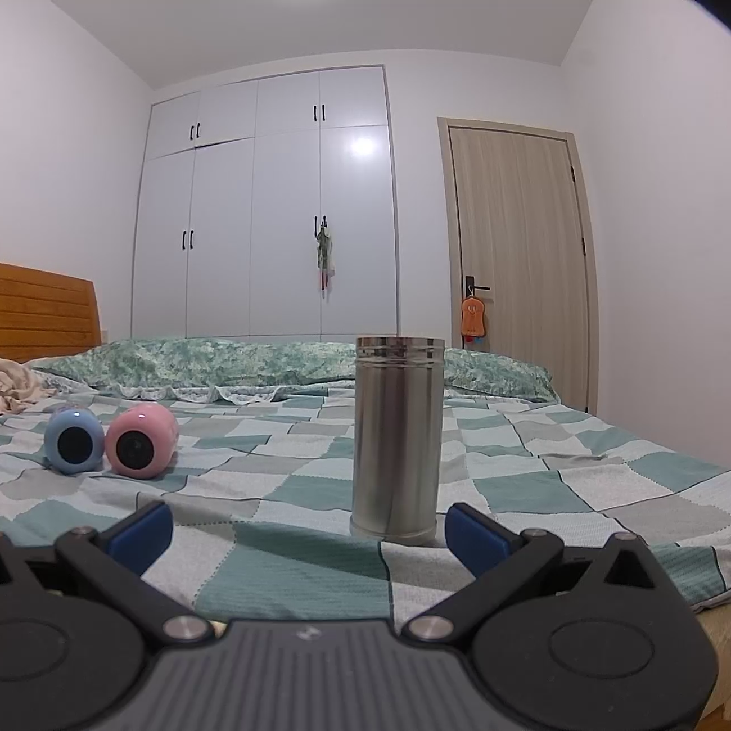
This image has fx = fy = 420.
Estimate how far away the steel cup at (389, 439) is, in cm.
28.5
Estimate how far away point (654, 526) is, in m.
0.236
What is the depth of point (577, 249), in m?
2.008
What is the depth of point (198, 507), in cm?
33.3
